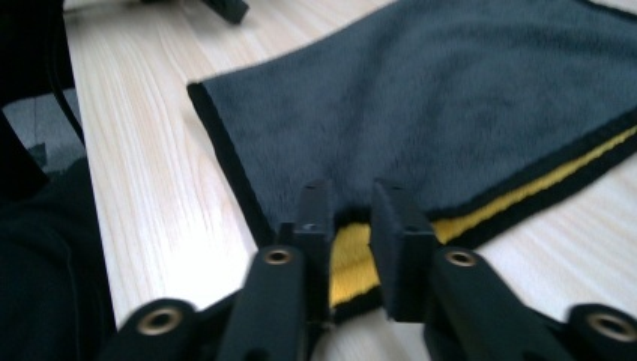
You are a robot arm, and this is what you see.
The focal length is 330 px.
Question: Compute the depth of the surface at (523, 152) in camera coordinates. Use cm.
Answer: 17.3 cm

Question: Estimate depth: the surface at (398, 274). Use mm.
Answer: 77 mm

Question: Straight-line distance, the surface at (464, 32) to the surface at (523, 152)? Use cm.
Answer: 11.1 cm

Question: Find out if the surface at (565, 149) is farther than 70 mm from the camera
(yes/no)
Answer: yes

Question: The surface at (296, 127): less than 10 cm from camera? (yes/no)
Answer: no

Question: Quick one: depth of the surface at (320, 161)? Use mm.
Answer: 191 mm

